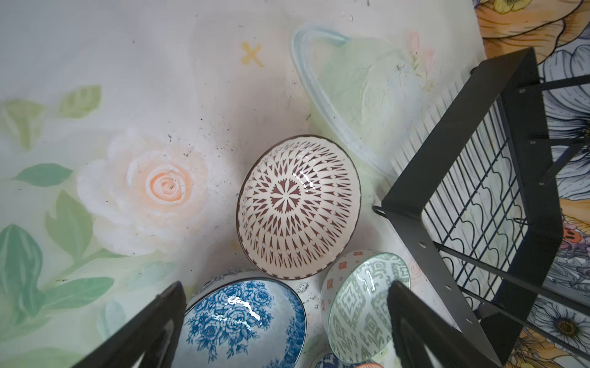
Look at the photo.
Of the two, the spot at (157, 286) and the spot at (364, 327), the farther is the spot at (364, 327).
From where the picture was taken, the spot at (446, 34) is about 298 millimetres away.
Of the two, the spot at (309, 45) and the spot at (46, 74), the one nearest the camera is the spot at (46, 74).
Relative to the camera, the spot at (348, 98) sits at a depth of 243 millimetres.
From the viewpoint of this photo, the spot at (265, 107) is 204 millimetres away.
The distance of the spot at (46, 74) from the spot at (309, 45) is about 209 millimetres.
